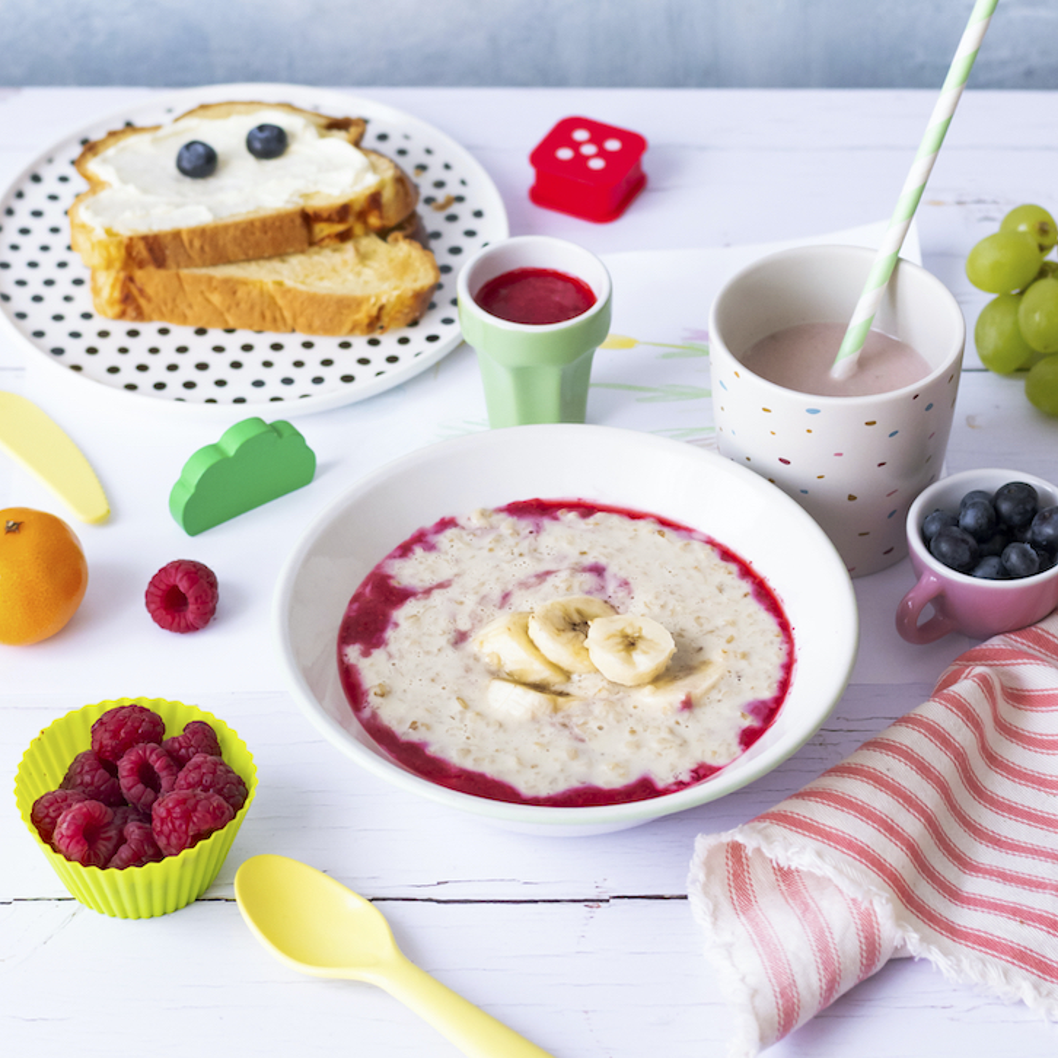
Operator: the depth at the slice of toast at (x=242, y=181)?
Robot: The camera is 798 mm from the slice of toast at (x=242, y=181).
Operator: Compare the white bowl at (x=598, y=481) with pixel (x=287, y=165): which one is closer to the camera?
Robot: The white bowl at (x=598, y=481) sits closer.
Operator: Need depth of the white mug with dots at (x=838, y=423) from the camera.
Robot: Approximately 629 mm.
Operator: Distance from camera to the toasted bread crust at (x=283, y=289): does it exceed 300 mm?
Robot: Yes.
